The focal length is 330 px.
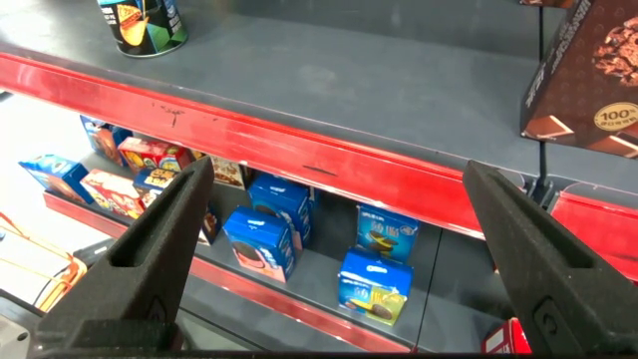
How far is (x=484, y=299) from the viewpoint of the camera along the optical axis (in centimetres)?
56.5

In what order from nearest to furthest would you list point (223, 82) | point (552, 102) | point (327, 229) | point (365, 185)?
point (552, 102), point (365, 185), point (223, 82), point (327, 229)

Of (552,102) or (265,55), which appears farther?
(265,55)

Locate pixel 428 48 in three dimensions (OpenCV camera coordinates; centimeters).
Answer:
(10.0, -12.0, 29.5)

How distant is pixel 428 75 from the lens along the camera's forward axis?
26.8 cm

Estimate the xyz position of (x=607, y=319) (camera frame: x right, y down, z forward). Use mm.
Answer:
(57, 27, 63)

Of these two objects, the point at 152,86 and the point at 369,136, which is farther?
the point at 152,86

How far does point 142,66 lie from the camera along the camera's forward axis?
30.2 centimetres

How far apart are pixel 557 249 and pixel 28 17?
0.551 metres

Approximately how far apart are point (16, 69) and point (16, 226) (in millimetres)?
631

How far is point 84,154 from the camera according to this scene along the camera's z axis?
810 mm

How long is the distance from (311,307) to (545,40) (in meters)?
0.508

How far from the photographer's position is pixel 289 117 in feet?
0.808

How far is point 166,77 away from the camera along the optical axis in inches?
11.30

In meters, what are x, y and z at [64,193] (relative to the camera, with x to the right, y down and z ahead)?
(-0.567, 0.031, 0.723)

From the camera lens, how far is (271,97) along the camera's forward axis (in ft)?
0.857

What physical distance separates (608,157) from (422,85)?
0.129m

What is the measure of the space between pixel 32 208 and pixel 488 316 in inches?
42.72

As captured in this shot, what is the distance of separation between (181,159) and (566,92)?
0.672 m

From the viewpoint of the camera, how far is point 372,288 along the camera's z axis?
0.474m

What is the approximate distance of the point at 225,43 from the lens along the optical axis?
0.322 meters

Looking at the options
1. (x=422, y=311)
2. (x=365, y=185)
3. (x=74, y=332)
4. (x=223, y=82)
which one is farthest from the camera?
(x=422, y=311)

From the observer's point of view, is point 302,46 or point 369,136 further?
point 302,46
